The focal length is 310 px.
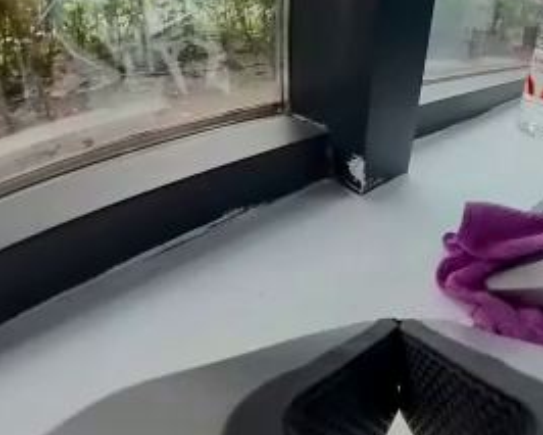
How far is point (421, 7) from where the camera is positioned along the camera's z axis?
0.193 meters

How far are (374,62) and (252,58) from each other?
142 mm

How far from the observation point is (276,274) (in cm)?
22.1

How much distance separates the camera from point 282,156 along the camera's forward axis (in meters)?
0.266

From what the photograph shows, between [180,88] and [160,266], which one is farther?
[180,88]

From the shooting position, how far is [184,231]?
0.821 feet

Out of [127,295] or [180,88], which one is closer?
[127,295]

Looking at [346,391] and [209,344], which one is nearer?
[346,391]

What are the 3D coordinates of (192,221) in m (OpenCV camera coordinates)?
(-0.060, 0.004, 0.251)

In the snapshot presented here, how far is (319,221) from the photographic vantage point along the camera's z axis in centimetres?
25.8

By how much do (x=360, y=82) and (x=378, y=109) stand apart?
0.092 ft

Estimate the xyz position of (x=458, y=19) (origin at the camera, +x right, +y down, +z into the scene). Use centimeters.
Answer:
(31.5, -36.5, 41.6)

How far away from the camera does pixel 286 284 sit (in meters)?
0.214

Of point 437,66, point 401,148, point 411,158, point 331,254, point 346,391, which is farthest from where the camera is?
point 437,66

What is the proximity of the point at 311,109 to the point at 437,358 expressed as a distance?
0.258m

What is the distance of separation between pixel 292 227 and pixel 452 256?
0.126 metres

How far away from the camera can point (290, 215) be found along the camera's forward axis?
267 mm

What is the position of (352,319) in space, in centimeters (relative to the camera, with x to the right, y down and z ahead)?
(4.6, 6.4, 18.6)

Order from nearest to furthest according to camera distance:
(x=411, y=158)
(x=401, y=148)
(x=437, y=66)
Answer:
(x=401, y=148), (x=411, y=158), (x=437, y=66)

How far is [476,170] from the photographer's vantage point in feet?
0.986

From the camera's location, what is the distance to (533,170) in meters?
0.290

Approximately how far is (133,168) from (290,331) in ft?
0.540

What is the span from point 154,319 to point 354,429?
0.152 meters
